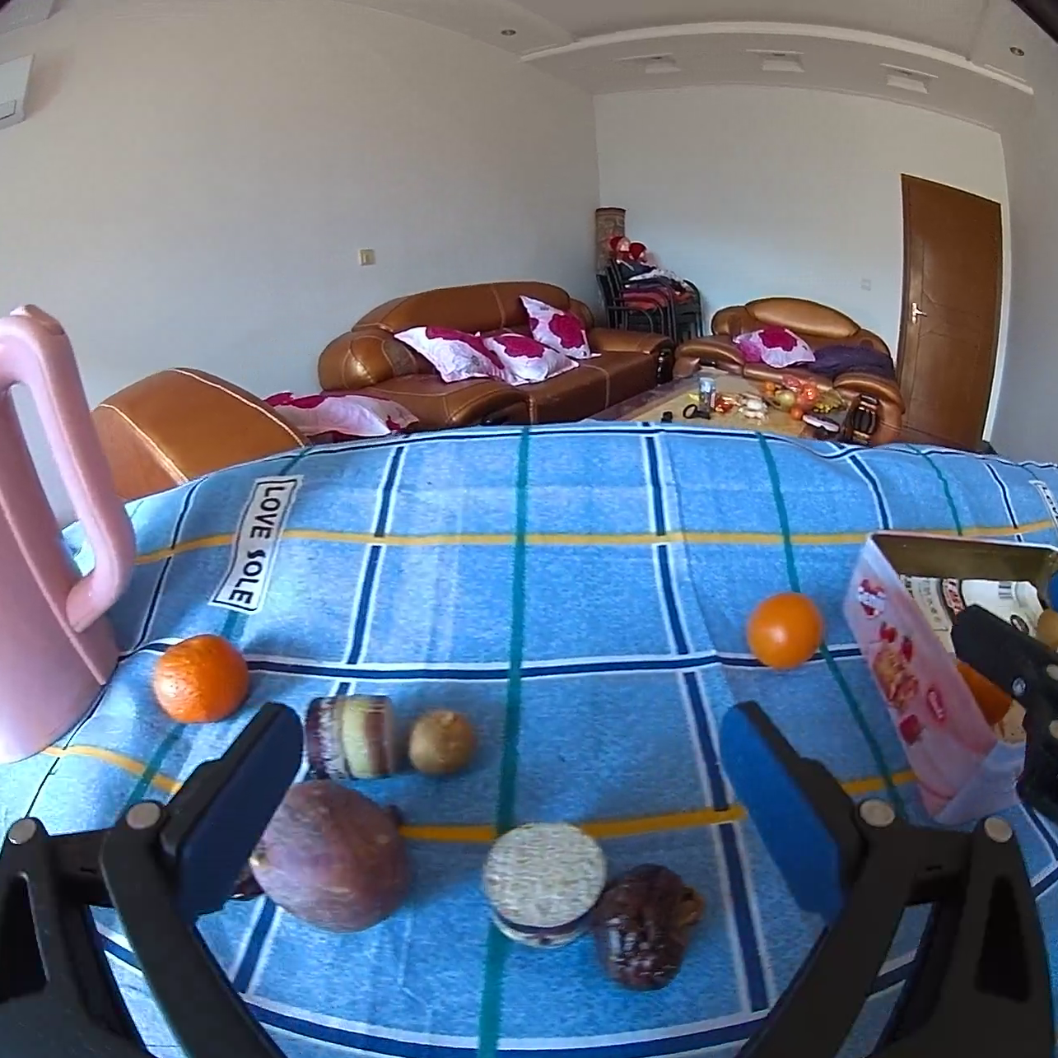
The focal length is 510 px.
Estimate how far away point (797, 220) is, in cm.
276.9
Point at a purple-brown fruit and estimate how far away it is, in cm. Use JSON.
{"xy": [329, 855], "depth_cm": 11.0}
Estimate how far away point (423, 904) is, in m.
0.135
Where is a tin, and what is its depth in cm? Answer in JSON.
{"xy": [897, 707], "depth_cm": 16.9}
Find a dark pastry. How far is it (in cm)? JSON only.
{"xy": [644, 923], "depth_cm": 9.9}
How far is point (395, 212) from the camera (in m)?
2.232
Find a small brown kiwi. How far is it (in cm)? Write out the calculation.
Location: (442, 743)
Edges: (407, 742), (477, 742)
Apparent span = 477 - 407 = 70 px
Physical span ≈ 2.6 cm
Depth = focal length * physical span / apparent span = 510 * 2.6 / 70 = 18.9 cm
